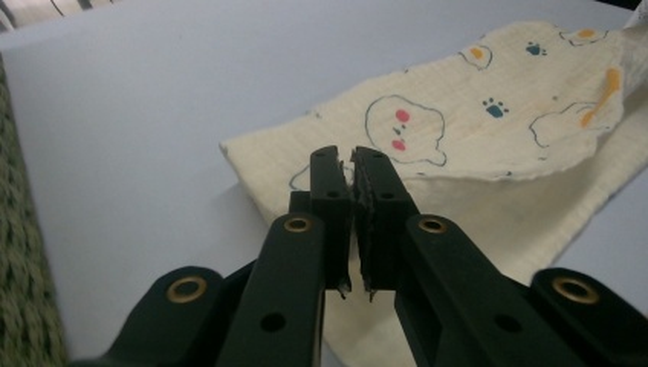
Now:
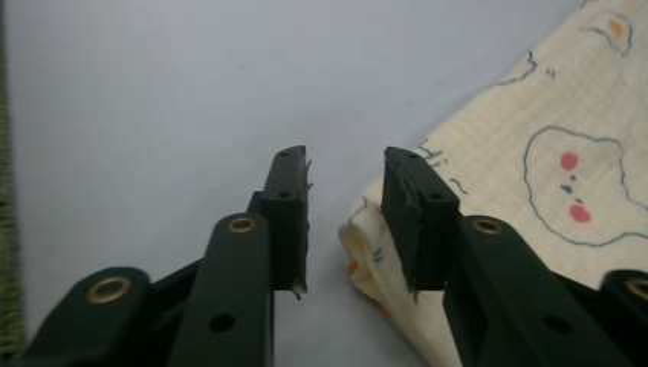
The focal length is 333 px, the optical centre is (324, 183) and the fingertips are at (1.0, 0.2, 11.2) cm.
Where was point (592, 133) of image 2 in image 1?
[425, 105]
